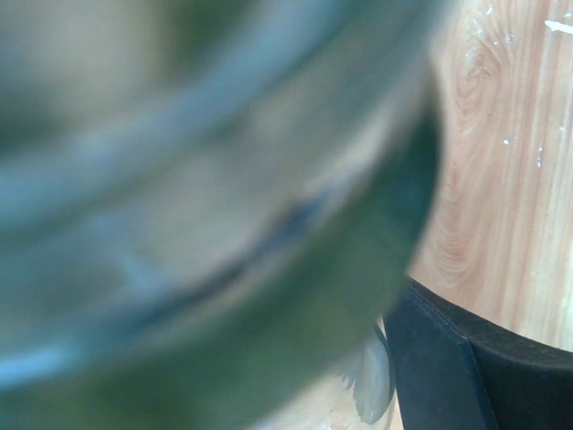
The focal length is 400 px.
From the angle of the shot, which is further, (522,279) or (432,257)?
(432,257)

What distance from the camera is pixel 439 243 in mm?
293

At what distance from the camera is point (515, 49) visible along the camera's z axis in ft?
0.864

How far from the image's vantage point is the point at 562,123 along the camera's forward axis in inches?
9.53

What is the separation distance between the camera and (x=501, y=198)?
265mm

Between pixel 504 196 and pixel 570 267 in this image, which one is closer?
pixel 570 267

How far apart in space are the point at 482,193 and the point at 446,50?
113mm

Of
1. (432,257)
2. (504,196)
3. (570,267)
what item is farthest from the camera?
(432,257)

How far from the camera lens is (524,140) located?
0.841 ft

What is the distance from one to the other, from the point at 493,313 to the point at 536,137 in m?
0.119

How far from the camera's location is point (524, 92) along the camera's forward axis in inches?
10.16

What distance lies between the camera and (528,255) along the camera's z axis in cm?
25.1

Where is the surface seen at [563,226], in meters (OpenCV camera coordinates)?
(0.170, 0.007, 0.238)

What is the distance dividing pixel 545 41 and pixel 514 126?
0.055 meters

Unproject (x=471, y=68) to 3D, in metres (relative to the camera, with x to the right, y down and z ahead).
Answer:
(0.134, -0.106, 0.284)

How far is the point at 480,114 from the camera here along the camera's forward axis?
0.911 ft

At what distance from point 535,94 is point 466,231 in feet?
0.325

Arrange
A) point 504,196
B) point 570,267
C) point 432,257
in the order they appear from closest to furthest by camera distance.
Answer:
point 570,267 → point 504,196 → point 432,257

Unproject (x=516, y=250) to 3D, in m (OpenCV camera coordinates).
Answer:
(0.151, 0.023, 0.256)

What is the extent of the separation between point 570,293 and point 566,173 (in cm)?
7.3

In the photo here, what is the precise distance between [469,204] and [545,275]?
66mm

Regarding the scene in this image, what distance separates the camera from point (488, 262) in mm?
268
